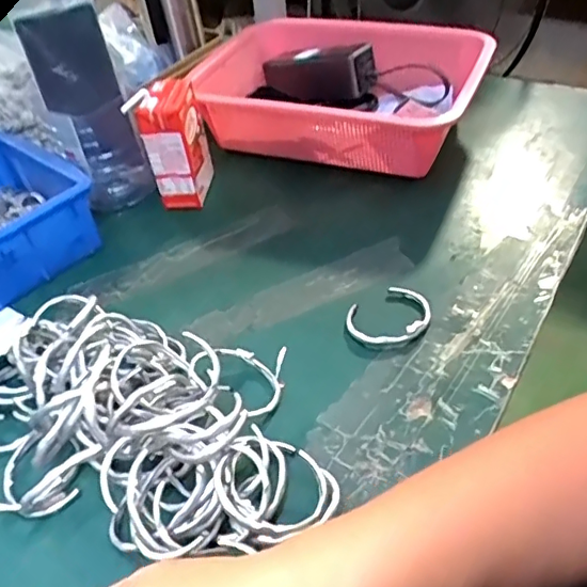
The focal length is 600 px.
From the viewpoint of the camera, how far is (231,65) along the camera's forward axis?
709 mm

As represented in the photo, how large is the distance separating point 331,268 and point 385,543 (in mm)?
285

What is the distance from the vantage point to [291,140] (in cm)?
60.2

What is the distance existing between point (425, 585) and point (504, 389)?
0.604 ft

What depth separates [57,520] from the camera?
0.372m

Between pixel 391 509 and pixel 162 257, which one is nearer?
pixel 391 509

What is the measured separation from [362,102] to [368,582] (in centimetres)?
53.0

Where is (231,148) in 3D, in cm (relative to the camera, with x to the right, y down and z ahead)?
(-6.8, -15.6, 64.7)

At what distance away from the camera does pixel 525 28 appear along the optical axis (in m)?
0.720

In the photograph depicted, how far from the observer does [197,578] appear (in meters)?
0.253

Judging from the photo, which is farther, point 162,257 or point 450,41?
point 450,41

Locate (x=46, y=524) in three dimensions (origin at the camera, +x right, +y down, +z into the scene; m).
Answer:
(-0.154, 0.144, 0.372)

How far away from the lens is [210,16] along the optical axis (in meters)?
2.024

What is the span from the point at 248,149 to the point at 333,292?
0.722ft

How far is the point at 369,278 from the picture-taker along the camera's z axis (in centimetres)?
50.3

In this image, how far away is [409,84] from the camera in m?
0.670

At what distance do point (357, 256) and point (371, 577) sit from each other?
1.024 feet

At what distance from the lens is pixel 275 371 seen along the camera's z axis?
1.444 feet

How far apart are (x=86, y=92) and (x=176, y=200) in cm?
13.1

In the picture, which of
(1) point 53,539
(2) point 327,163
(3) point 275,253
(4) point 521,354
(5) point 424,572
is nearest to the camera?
(5) point 424,572

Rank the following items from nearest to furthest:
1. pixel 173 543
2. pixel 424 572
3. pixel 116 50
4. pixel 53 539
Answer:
pixel 424 572, pixel 173 543, pixel 53 539, pixel 116 50

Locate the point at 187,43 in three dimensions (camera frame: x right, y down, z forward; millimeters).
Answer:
(-132, -312, 744)

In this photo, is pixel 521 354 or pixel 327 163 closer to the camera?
pixel 521 354
